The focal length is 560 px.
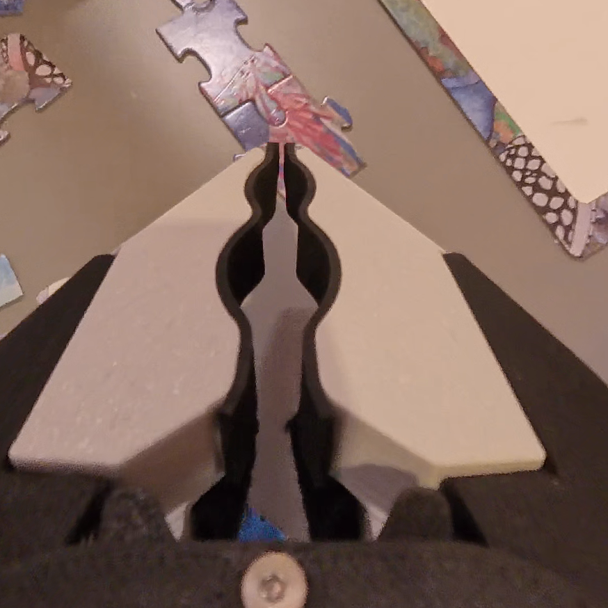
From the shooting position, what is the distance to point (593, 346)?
0.673 feet

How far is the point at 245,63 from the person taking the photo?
0.21m

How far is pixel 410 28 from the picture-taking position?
0.21m

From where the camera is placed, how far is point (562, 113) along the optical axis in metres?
0.22

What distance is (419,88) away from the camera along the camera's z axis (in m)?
0.21

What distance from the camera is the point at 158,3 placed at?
208mm

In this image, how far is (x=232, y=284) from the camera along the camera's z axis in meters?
0.10

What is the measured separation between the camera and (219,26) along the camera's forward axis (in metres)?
0.21
